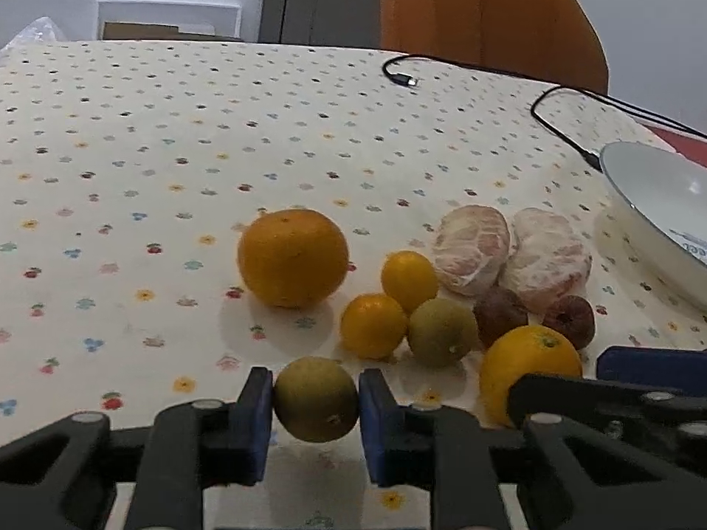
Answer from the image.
Prompt: Moving the white plate at <695, 226> which way, left or right, would make it more off-centre in the picture?
Response: right

Prompt: If a loop walks image rows from top to bottom, which of the smaller brownish-green fruit at <314, 396> or the big orange at <294, 256> does it hit first?
Response: the big orange

Prompt: Slicing the image top to bottom at a point between the smaller brownish-green fruit at <314, 396> and the dark brown fruit at <573, 317>, would the smaller brownish-green fruit at <314, 396> be in the left or right half?
Response: left

Prompt: If I flick the white plate at <695, 226> sideways toward whichever left-or-right border of the image is closest, does it go left or right?
Response: right

Prompt: Which way should a wrist camera swing, right or left, to re-center its view from the smaller brownish-green fruit at <314, 396> to the dark brown fruit at <573, 317>?
Response: right

